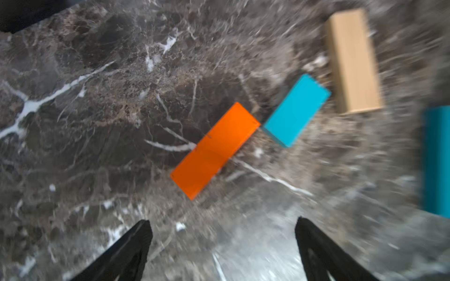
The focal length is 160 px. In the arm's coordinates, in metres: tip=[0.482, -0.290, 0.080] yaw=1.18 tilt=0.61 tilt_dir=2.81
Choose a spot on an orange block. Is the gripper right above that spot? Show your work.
Orange block: at (215, 150)
Going straight down, the gripper lands at: (223, 200)
Error right in the image ≈ -0.007 m
Error up in the image ≈ 0.045 m
Image right, in the arm's axes = (cos(yaw), sin(yaw)) = (cos(1.18), sin(1.18)) = (0.381, 0.925)
Image up, in the arm's axes = (-sin(yaw), cos(yaw)) = (-0.925, 0.381)
Move = error right * image right + error up * image up = -0.007 * (0.381, 0.925) + 0.045 * (-0.925, 0.381) = (-0.044, 0.011) m
New position = tip + move = (0.482, -0.290) + (-0.044, 0.011) = (0.438, -0.279) m
Length of the move = sqrt((-0.044)^2 + 0.011^2) = 0.045 m
Lined up (within 0.02 m)? 0.045 >= 0.02, so no
